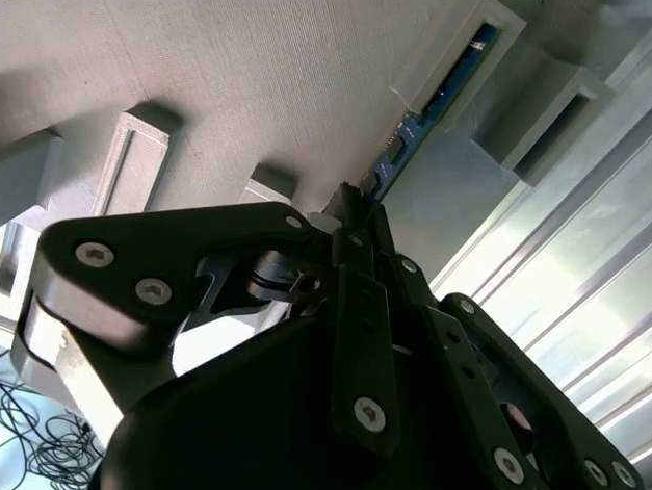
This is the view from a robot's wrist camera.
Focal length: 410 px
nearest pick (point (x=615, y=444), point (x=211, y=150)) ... Point (x=211, y=150)
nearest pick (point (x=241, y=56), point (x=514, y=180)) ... Point (x=241, y=56)
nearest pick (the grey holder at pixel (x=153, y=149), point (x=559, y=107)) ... Point (x=559, y=107)
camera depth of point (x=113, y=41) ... 134 mm
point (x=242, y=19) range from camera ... 130 mm
